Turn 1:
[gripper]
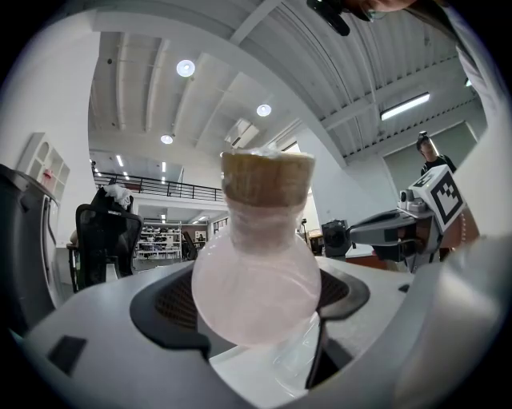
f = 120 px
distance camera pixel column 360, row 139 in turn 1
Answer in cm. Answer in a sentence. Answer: The z-distance from the camera to pixel column 360, row 139 in turn 1 is 226 centimetres.
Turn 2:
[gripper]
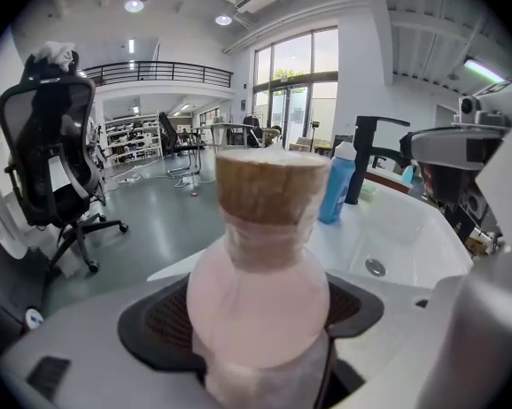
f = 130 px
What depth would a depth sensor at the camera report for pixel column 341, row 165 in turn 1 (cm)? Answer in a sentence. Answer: In camera coordinates, pixel column 341, row 165 in turn 1 has a depth of 309 centimetres.
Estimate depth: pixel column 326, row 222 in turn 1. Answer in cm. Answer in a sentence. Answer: Seen from the camera, pixel column 326, row 222 in turn 1 lies at a depth of 353 centimetres.
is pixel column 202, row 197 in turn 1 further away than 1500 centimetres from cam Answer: no
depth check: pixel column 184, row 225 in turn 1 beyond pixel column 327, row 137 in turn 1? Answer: yes
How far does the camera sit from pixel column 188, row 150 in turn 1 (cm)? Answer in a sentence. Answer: From where the picture was taken, pixel column 188, row 150 in turn 1 is about 600 centimetres away.
